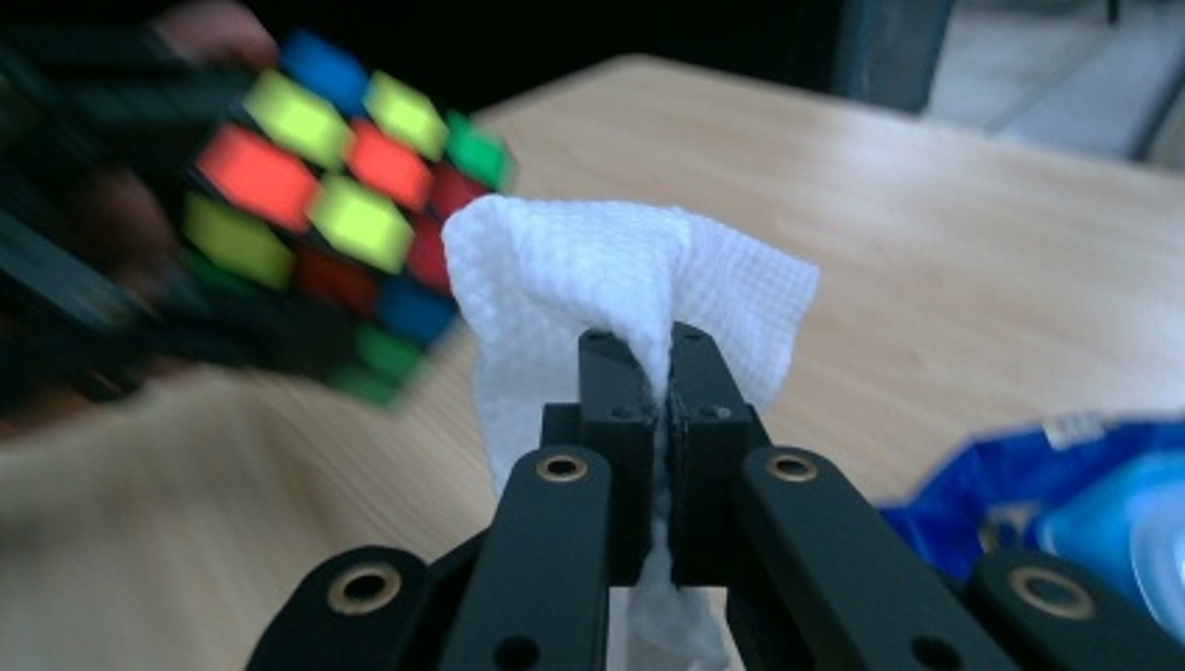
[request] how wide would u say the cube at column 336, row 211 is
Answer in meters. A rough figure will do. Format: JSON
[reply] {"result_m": 0.02}
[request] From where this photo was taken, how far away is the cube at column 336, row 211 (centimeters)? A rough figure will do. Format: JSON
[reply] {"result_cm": 13}
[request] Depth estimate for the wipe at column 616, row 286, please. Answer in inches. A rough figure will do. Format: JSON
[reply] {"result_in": 4}
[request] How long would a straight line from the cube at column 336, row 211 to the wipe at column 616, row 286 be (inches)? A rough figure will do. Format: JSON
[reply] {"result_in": 3}
